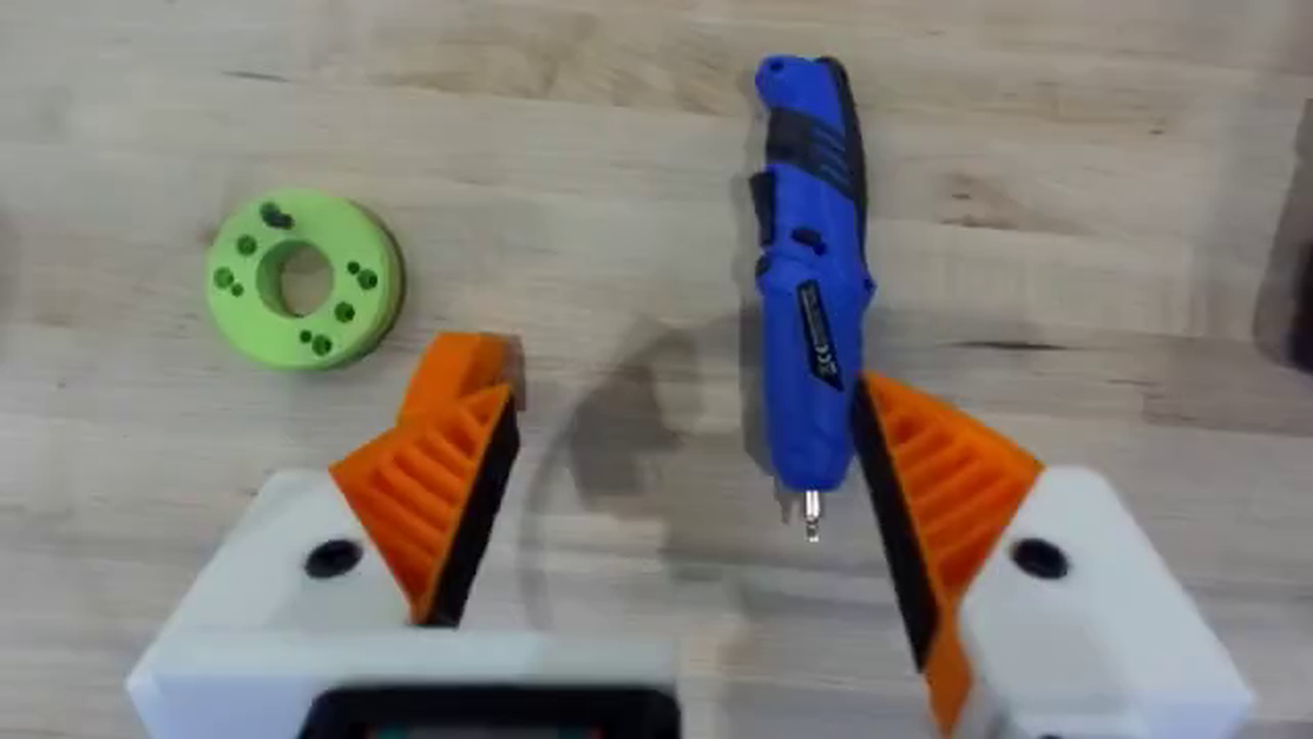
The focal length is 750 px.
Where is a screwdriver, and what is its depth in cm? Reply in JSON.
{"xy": [809, 185], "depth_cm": 34.4}
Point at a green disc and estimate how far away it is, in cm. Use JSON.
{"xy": [298, 218], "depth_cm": 36.1}
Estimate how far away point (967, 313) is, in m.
0.380
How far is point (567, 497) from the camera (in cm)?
37.7
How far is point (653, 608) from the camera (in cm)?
37.6
